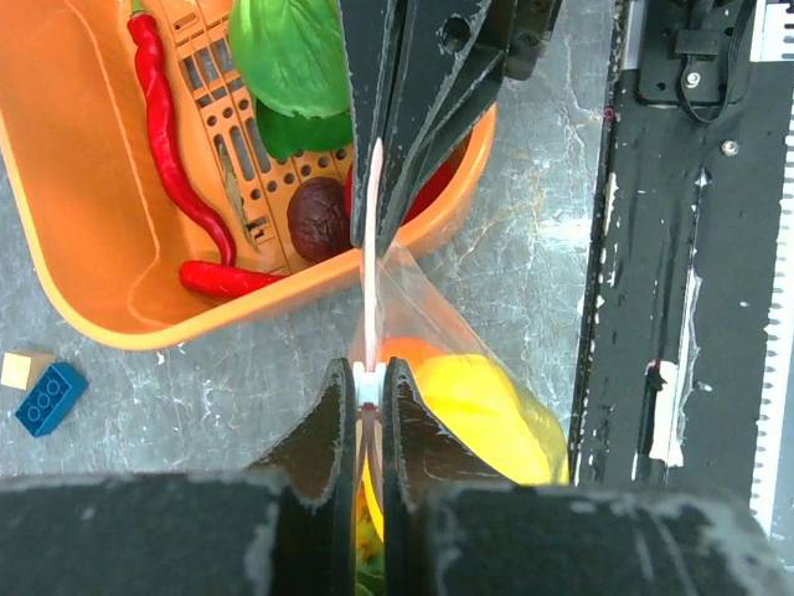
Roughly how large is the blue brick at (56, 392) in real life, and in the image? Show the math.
True span ≈ 7.2 cm
Edges: (27, 429), (75, 369)
Span in pixels = sqrt((75 - 27)^2 + (429 - 369)^2) = 77 px
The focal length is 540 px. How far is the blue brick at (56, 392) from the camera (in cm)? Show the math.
Distance from the camera = focal length * true span / span in pixels = 540 * 7.2 / 77 = 50.5 cm
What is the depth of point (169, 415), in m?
0.474
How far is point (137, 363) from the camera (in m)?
0.484
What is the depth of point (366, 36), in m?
0.146
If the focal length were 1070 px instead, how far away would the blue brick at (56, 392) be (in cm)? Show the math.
Distance from the camera = focal length * true span / span in pixels = 1070 * 7.2 / 77 = 100.1 cm
